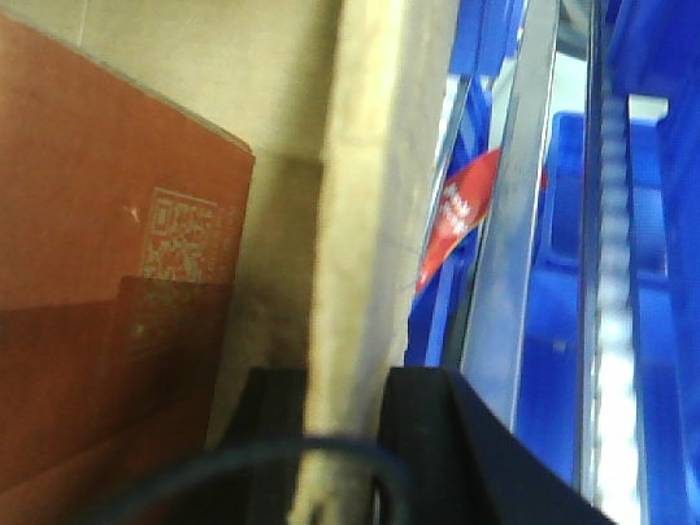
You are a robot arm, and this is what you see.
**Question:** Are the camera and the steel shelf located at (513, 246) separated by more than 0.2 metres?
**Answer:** yes

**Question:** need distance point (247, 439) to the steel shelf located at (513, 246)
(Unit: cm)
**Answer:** 40.1 centimetres

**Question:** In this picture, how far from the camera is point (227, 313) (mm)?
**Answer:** 270 millimetres

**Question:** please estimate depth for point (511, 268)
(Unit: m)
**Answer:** 0.453 metres

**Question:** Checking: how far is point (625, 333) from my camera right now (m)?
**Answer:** 0.475 metres

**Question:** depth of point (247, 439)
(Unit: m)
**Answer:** 0.091 metres

